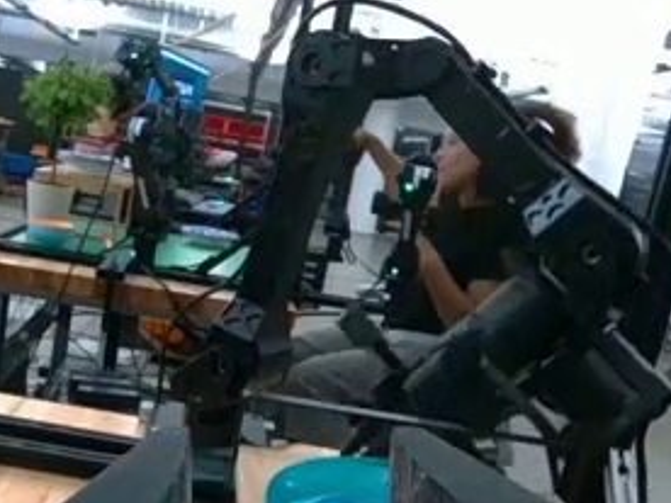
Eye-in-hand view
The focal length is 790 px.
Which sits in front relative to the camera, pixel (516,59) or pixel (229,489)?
Pixel (229,489).
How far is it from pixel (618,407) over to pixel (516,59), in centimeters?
469.3 centimeters.
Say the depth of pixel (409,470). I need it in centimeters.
9.5 centimeters.
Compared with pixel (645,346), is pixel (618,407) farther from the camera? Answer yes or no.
No.
